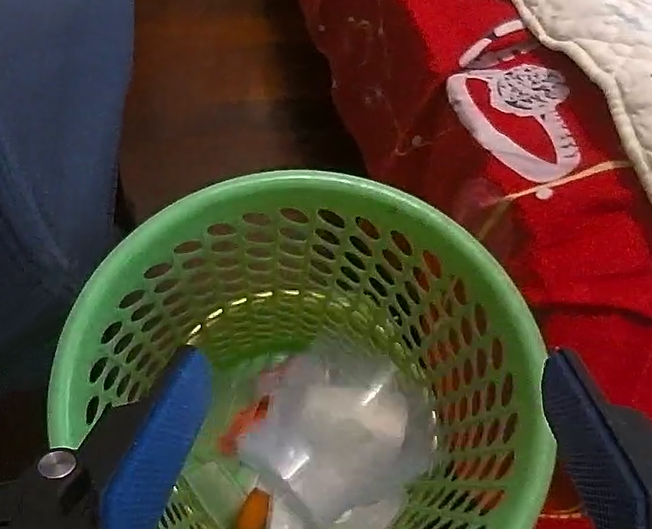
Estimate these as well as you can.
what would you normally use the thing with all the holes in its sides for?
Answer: it's normally used for holding things, like trash or laundry.
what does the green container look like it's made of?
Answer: plastic
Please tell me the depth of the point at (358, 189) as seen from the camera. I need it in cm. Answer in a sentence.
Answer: From where the picture was taken, the point at (358, 189) is about 31.4 centimeters away.
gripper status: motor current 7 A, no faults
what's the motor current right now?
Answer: 7 A
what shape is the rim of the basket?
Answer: the rim is round, like a circle.
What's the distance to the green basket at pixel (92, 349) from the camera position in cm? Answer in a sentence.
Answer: The depth of the green basket at pixel (92, 349) is 27.0 centimeters.
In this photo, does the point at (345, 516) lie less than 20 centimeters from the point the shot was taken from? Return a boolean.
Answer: false
